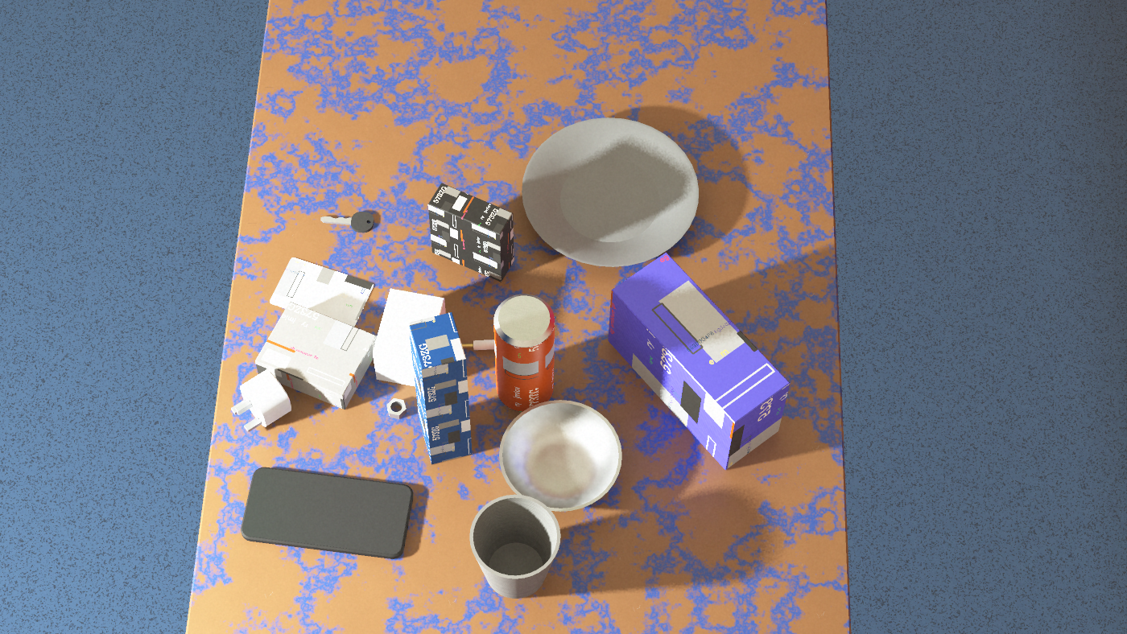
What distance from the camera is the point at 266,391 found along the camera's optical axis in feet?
5.92

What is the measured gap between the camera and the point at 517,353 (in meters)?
1.74

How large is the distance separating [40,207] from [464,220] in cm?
127.2

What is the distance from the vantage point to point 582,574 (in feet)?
5.80

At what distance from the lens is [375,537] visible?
1773mm

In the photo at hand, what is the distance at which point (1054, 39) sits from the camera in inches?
121.75

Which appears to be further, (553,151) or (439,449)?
(553,151)

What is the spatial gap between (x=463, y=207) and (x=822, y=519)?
1.419 ft

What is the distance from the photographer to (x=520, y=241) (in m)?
1.93

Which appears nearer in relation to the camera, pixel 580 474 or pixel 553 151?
pixel 580 474

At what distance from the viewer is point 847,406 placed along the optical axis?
109.40 inches

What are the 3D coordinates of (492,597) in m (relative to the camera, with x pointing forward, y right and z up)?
(1.755, -0.062, -0.246)

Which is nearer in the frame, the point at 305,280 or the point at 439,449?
the point at 439,449

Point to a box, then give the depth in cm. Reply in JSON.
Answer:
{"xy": [471, 232], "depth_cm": 185.5}

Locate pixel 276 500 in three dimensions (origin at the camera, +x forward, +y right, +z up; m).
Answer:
(1.789, -0.256, -0.163)

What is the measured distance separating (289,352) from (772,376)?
0.44 metres

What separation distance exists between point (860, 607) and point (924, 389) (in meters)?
0.34

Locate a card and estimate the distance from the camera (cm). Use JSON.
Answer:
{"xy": [322, 291], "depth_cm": 190.2}

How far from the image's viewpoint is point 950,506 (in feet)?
8.88
